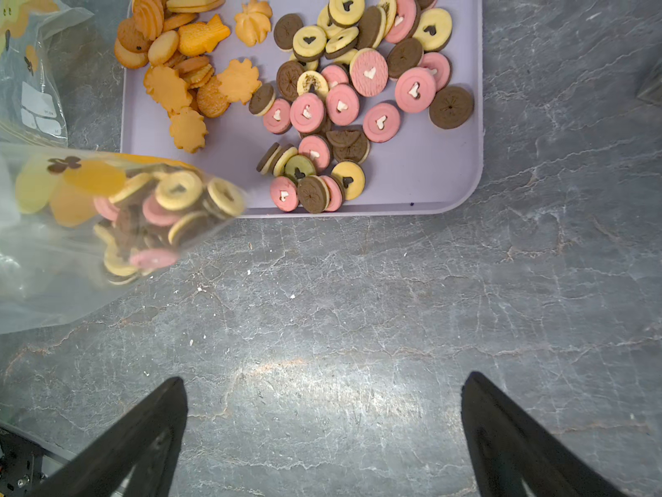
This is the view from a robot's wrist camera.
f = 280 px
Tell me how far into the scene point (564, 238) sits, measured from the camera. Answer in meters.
Approx. 0.207 m.
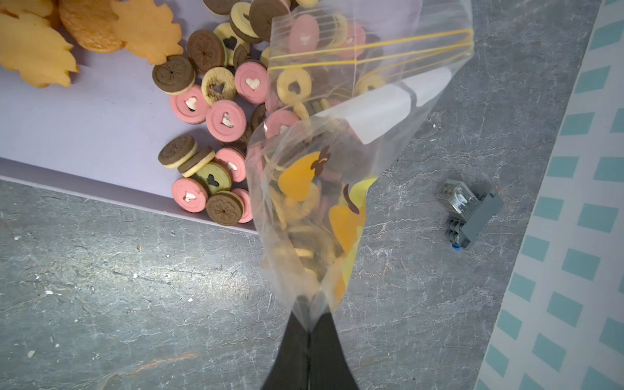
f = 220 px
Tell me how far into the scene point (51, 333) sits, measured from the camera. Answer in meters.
Approx. 0.191 m.
